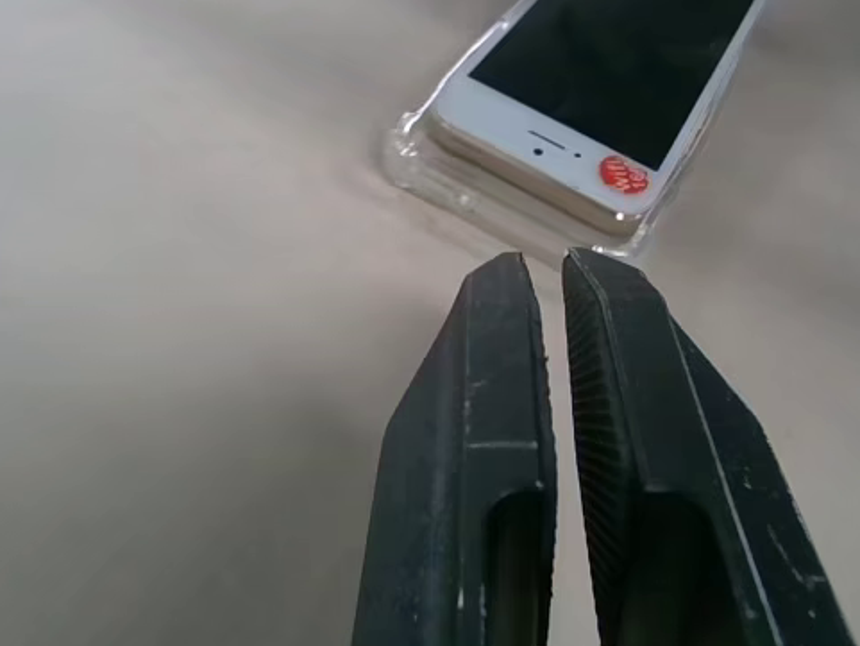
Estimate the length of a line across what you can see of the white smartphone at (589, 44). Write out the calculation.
Actual span: about 5.7 cm
Edges: (515, 5), (712, 108)
Span in pixels = sqrt((712 - 515)^2 + (108 - 5)^2) = 222 px
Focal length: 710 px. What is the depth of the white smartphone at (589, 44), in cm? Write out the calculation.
Depth = focal length * actual span / span in pixels = 710 * 5.7 / 222 = 18.2 cm
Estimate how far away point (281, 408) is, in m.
0.105
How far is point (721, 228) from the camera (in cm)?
15.2
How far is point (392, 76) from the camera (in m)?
0.162
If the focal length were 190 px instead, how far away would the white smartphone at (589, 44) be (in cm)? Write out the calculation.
Depth = focal length * actual span / span in pixels = 190 * 5.7 / 222 = 4.9 cm
